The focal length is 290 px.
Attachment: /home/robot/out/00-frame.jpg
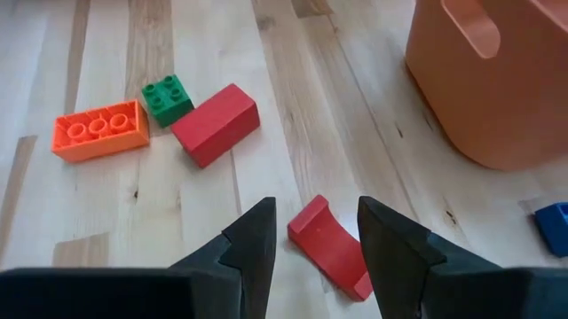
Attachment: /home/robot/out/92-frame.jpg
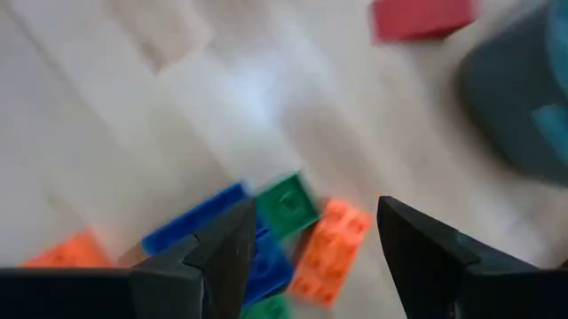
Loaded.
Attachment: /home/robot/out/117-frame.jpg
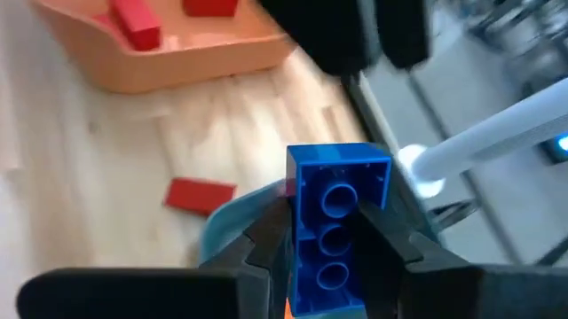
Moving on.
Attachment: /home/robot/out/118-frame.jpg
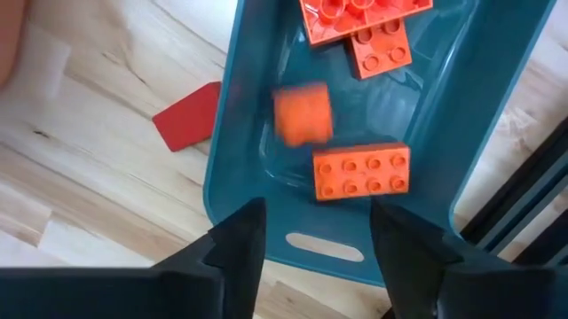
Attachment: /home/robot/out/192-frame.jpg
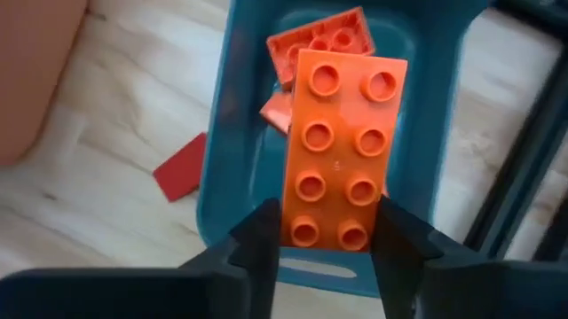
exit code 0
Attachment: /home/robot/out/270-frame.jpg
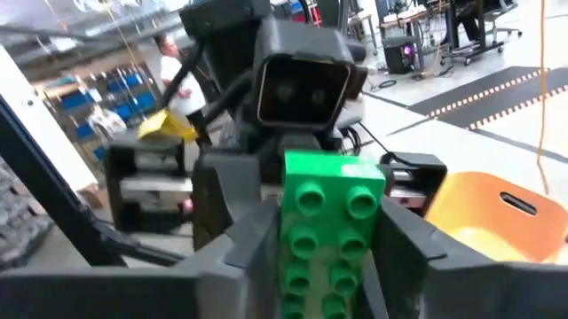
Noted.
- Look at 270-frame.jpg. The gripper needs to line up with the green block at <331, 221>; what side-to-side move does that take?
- Right: 0.003 meters
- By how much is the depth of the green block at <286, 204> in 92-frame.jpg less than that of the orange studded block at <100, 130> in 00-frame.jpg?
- 0.041 meters
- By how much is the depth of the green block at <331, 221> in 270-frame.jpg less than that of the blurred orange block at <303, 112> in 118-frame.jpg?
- 0.085 meters
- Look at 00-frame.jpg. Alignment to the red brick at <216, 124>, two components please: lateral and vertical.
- Left: 0.062 meters and up: 0.008 meters
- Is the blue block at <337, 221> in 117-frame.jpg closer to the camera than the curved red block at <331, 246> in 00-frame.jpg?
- Yep
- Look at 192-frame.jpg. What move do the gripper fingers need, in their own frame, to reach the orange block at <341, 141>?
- Right: 0.006 meters, up: 0.031 meters and back: 0.012 meters
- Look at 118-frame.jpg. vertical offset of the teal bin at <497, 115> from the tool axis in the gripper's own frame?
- Up: 0.025 meters
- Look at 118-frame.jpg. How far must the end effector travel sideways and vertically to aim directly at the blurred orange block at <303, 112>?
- Left: 0.000 meters and up: 0.023 meters
